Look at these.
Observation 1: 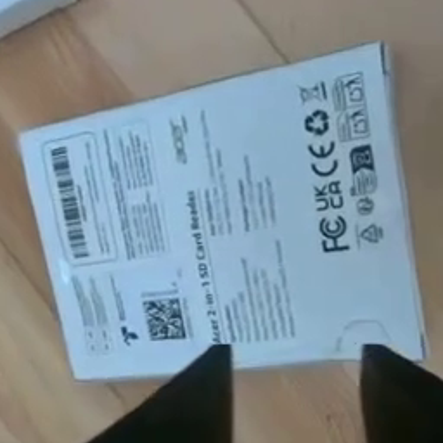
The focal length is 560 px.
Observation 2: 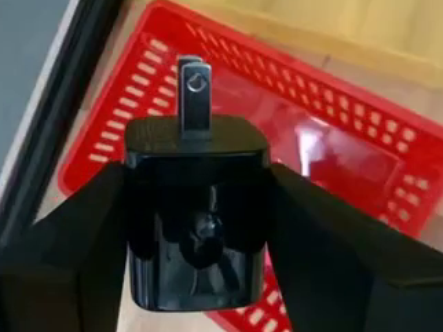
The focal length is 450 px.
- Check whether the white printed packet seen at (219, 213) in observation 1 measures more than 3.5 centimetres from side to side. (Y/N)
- Y
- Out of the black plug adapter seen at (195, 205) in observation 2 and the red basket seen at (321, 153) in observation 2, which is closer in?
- the black plug adapter
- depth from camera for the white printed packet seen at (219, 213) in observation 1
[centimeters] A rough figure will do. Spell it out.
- sixteen centimetres
